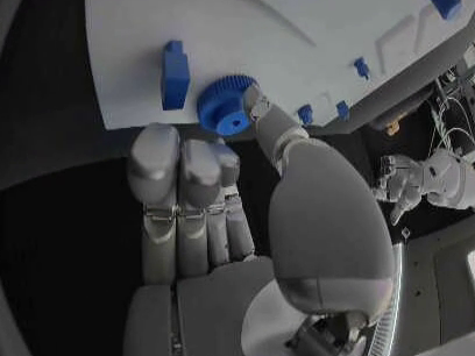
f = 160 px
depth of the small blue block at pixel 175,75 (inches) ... 2.5
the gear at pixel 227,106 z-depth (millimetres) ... 122
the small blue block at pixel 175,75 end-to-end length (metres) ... 0.031
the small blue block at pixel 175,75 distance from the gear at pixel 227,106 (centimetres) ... 6.1
